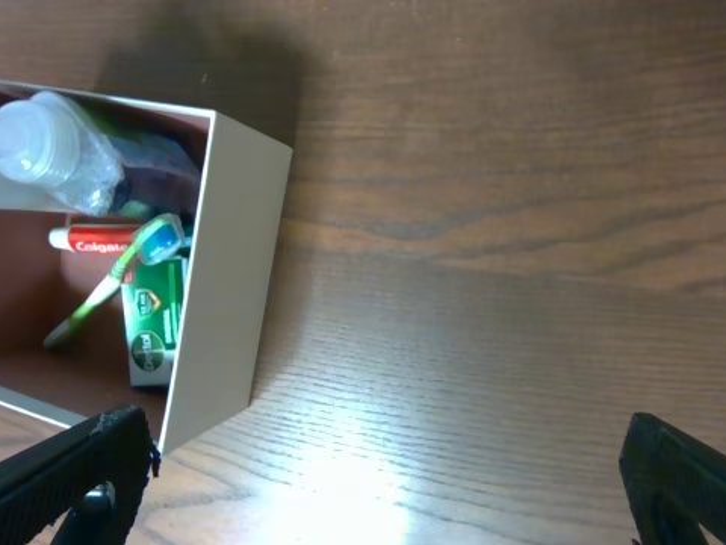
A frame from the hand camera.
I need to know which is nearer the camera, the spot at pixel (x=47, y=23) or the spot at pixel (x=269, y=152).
spot at pixel (x=269, y=152)
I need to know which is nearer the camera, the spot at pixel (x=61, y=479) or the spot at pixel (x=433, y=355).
spot at pixel (x=61, y=479)
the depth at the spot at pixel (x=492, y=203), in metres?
0.301
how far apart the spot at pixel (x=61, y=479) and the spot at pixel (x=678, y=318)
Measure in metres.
0.299
